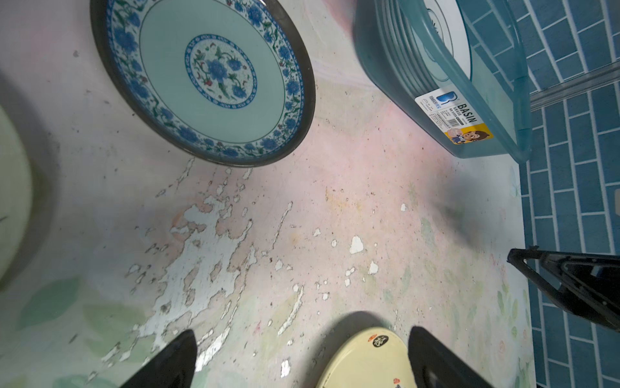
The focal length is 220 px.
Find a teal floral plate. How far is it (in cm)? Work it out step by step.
Position in the image: (207, 63)
Endpoints: (114, 83), (314, 83)
Apparent span = 314 − 114 = 200 px
Physical span ≈ 14.8 cm
Depth = focal length × physical span / apparent span = 220 × 14.8 / 200 = 16.3 cm
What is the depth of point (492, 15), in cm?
45.5
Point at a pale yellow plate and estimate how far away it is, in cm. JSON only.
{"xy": [369, 362], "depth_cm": 22.7}
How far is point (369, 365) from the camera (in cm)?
22.7
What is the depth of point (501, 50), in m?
0.526
